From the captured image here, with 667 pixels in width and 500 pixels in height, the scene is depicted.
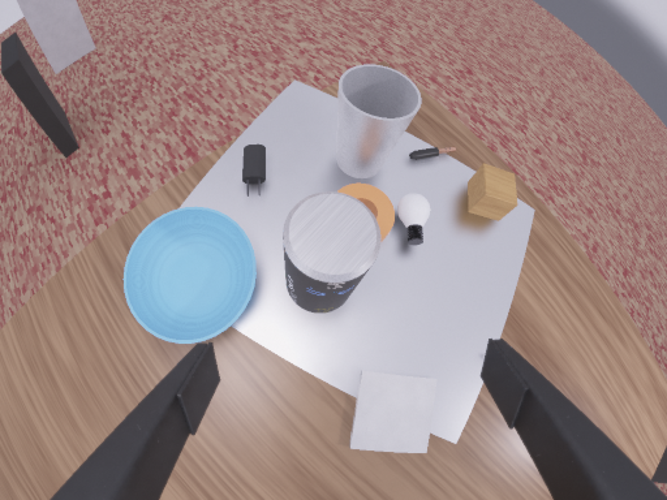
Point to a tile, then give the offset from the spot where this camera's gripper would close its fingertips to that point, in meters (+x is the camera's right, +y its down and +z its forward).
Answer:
[392, 413], offset (0.049, 0.113, 0.173)

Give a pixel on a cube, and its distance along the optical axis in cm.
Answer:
[491,193], 34.3 cm

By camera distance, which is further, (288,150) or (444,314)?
(288,150)

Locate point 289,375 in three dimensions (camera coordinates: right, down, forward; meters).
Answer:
(-0.041, 0.117, 0.297)

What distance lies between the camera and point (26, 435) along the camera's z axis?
0.732 feet

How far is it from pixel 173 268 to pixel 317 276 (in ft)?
0.604

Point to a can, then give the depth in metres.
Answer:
[327, 249], 0.214 metres

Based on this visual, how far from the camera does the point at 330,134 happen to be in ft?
1.310

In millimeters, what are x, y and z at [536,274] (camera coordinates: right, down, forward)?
(253, 30, 366)

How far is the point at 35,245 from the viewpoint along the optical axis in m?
1.194

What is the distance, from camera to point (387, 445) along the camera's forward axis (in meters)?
0.275

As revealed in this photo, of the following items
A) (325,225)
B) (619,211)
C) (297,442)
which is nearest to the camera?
(325,225)

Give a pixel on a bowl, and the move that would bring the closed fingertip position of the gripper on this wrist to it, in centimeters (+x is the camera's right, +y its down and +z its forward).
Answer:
[189, 275], offset (-15.0, -1.5, 20.1)

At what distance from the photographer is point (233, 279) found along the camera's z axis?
315 millimetres

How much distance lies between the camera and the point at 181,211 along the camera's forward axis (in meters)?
0.307

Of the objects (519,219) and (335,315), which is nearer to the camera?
(335,315)

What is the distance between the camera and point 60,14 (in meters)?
1.283

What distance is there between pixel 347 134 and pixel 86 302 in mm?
327

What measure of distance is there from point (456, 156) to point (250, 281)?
306mm

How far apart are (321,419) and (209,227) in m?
0.216

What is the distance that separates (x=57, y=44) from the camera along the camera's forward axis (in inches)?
56.55

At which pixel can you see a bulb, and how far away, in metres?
(413, 216), 0.338 metres

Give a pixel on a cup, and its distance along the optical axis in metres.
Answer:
[366,130], 0.291 metres
